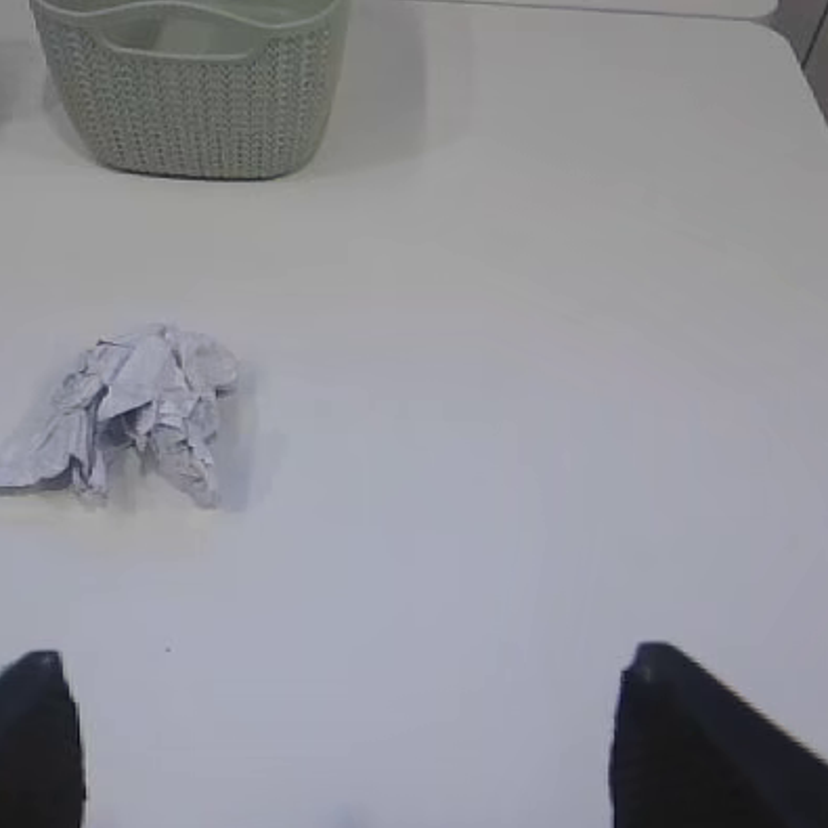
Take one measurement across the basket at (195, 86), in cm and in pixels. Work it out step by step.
Real size: about 13.5 cm
Edge pixels: (57, 89), (334, 89)
Apparent size = 334 - 57 = 277 px
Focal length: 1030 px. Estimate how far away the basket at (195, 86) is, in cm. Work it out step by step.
Depth = focal length * real size / apparent size = 1030 * 13.5 / 277 = 50.2 cm
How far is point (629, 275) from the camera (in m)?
0.507
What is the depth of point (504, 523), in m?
0.411
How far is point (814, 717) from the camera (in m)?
0.364
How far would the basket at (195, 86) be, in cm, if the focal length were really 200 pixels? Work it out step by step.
Depth = focal length * real size / apparent size = 200 * 13.5 / 277 = 9.7 cm
